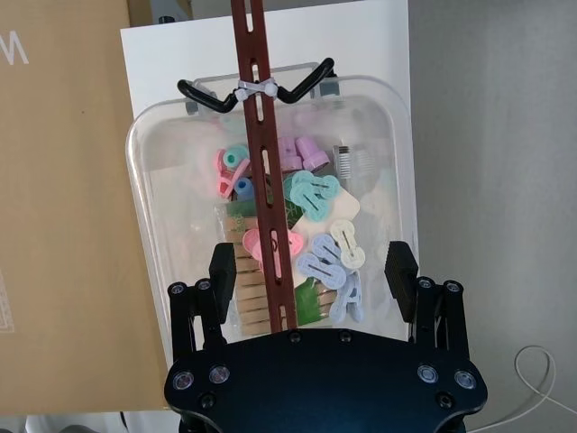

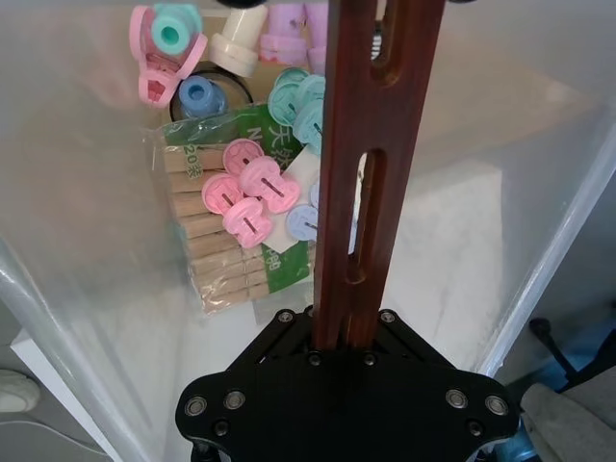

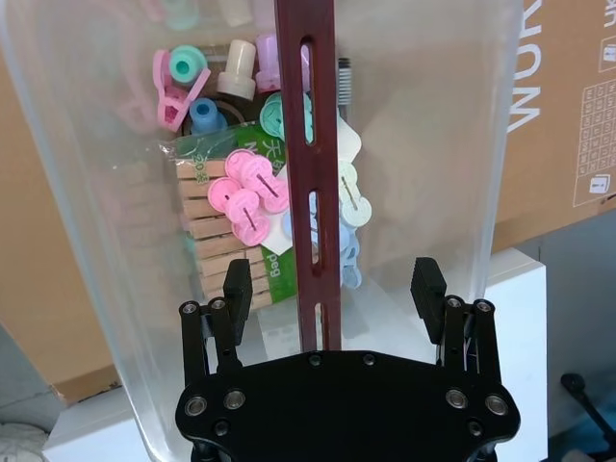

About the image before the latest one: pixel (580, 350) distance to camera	1501 mm
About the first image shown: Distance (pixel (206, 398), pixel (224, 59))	348 mm
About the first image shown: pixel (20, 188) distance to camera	444 mm
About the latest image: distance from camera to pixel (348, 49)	284 mm
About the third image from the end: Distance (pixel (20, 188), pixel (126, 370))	279 mm
